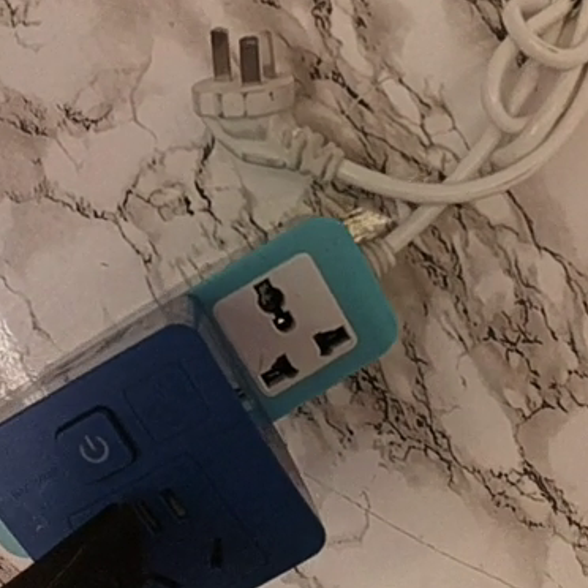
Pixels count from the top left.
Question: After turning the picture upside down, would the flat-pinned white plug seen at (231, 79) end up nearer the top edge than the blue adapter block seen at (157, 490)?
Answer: No

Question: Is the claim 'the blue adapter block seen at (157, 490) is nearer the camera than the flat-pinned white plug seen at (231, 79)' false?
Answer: No

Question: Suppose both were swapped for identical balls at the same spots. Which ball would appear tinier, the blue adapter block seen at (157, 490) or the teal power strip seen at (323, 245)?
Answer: The teal power strip

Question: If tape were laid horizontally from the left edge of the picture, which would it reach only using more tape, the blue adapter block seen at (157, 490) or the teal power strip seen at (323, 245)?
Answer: The teal power strip

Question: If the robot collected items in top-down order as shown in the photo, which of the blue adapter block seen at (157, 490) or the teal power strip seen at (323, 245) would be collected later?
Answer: The blue adapter block

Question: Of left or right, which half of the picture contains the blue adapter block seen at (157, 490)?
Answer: Left

